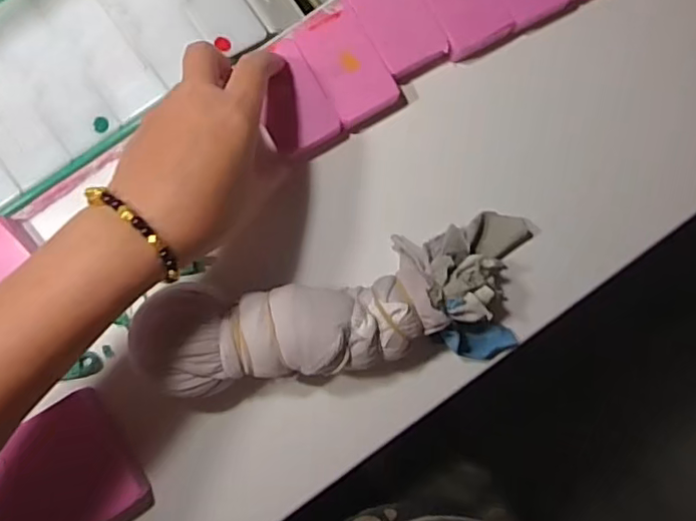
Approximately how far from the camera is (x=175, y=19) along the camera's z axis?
39.0 centimetres

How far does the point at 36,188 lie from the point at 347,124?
8.10 inches

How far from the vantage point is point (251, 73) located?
324 millimetres

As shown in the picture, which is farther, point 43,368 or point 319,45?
point 319,45

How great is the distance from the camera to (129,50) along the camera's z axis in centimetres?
38.8

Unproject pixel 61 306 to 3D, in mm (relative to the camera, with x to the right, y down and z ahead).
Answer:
(-125, 20, 260)

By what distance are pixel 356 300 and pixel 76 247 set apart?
0.154 m

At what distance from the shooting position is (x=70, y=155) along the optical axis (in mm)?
384

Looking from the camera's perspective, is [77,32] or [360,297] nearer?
[360,297]

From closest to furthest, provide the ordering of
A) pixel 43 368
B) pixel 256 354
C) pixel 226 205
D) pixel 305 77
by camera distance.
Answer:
pixel 43 368, pixel 226 205, pixel 256 354, pixel 305 77

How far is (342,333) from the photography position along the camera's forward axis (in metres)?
0.334

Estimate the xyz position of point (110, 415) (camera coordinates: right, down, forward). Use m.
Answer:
(-0.151, 0.099, 0.379)

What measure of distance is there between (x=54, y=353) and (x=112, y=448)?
0.141 m

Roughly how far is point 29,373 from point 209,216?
106 millimetres

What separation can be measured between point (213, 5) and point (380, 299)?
0.226 metres

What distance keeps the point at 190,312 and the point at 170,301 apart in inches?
0.50

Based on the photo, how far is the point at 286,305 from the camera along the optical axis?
1.117 ft

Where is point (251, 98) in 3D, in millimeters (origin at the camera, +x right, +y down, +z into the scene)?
(-51, -86, 316)

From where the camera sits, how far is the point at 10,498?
0.359 meters

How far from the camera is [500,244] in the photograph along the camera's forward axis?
15.36 inches

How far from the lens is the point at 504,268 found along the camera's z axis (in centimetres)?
39.5

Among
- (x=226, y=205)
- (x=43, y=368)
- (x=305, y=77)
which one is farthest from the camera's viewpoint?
(x=305, y=77)

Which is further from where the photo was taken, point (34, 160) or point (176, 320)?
point (34, 160)
